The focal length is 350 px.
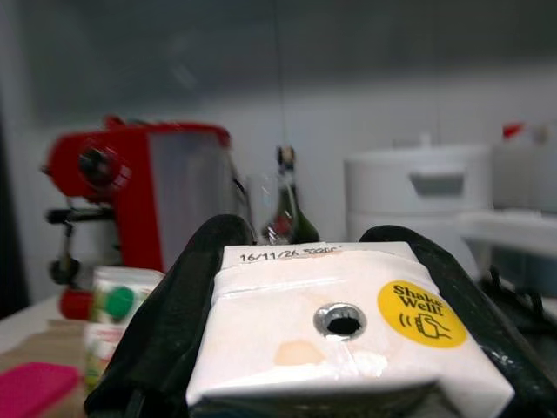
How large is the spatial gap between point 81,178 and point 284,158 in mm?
284

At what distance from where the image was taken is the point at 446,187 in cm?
37.3

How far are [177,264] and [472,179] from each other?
1.242 ft

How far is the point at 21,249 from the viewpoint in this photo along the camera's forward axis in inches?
27.11

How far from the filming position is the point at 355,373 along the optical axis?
0.053m

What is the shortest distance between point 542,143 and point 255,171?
16.62 inches

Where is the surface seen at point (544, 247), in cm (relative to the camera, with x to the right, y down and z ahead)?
(24.4, 4.0, 31.7)

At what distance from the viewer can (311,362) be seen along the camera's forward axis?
53 mm

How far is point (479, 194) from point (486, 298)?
0.358m

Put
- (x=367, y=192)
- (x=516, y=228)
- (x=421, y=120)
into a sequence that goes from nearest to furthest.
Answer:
(x=516, y=228) → (x=367, y=192) → (x=421, y=120)

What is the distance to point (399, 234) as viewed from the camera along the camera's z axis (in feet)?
0.273

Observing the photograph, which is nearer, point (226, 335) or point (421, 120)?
point (226, 335)

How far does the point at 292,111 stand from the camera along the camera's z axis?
62.0cm

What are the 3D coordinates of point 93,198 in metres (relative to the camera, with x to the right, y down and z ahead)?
(-0.252, -0.007, 0.476)

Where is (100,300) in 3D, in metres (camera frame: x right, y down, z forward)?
(-0.156, 0.086, 0.307)

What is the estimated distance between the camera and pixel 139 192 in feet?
1.476

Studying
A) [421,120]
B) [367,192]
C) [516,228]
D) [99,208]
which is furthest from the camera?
[421,120]

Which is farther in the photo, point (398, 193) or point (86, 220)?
point (86, 220)

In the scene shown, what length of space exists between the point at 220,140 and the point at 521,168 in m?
0.401

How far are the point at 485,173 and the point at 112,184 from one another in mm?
443

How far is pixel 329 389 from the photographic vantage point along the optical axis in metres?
0.053

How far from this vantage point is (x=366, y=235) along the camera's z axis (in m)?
0.089

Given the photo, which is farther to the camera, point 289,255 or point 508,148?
point 508,148
